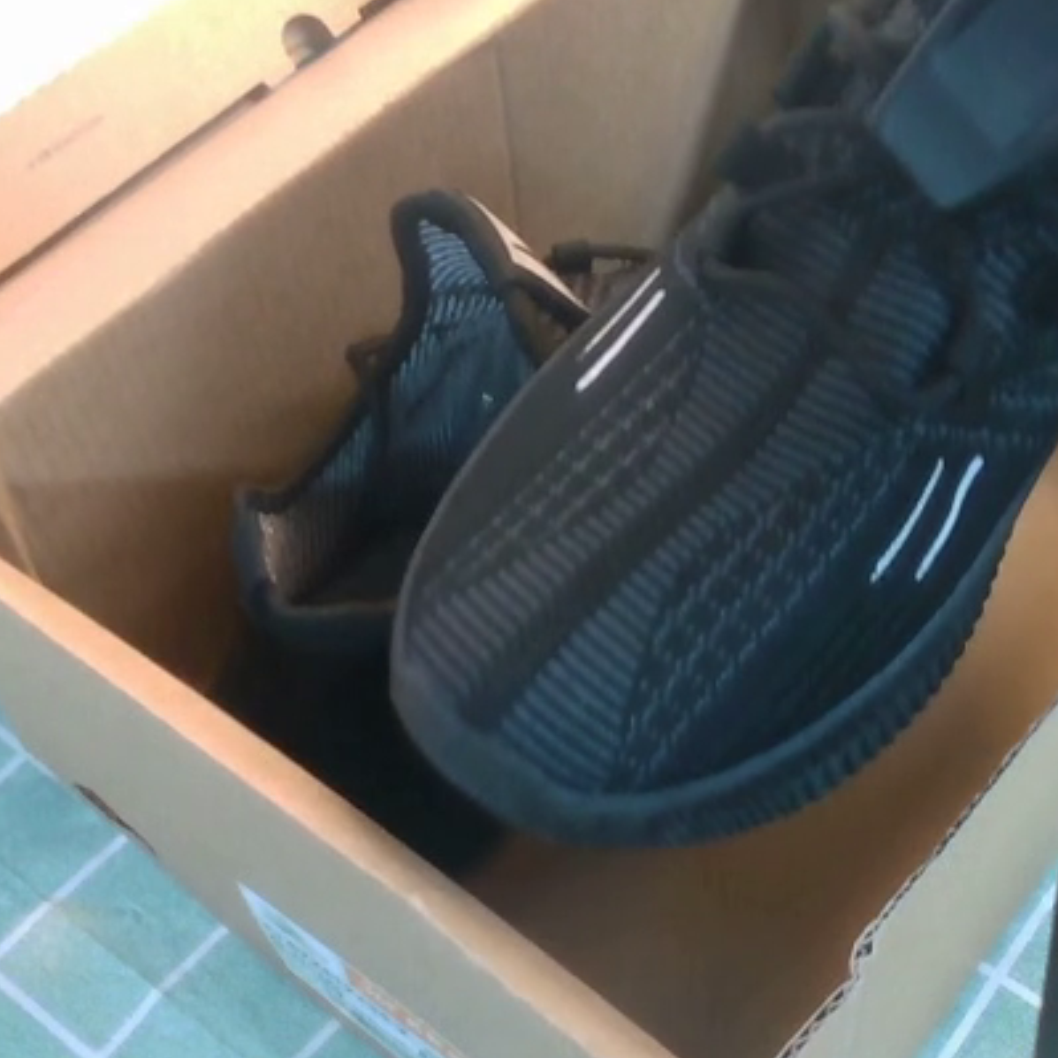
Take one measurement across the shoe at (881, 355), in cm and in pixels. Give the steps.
Physical size ~ 6.7 cm
Edge pixels: (706, 211), (1033, 481)
Size in pixels = sqrt((1033 - 706)**2 + (481 - 211)**2) = 424 px
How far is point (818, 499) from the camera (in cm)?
22.5
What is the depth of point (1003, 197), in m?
0.24
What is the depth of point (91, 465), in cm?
36.5
